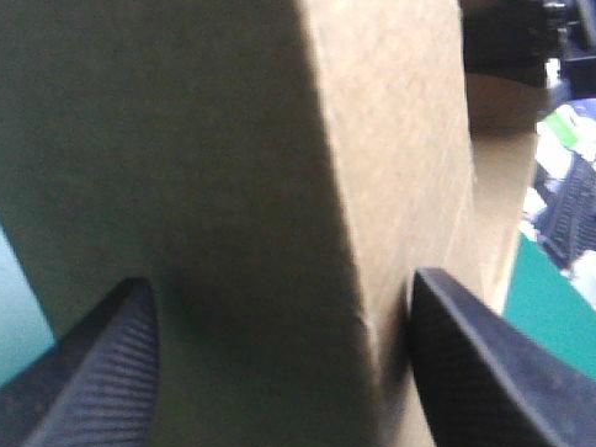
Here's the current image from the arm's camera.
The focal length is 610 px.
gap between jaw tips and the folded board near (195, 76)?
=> 5.3 cm
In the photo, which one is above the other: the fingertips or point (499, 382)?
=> the fingertips
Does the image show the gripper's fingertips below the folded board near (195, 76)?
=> yes
